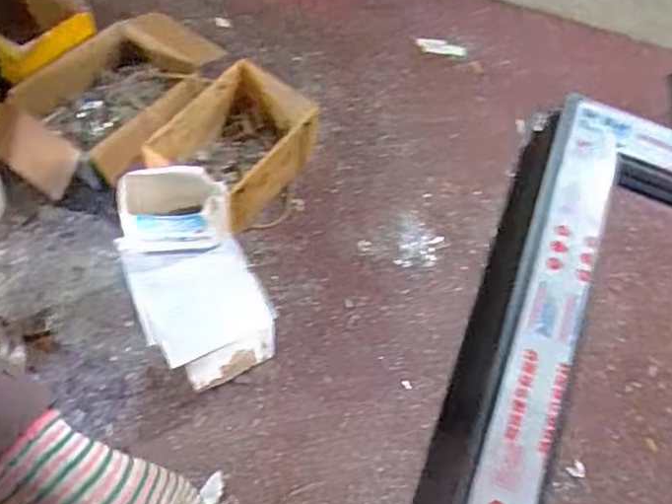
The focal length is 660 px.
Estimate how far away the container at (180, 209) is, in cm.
131.9
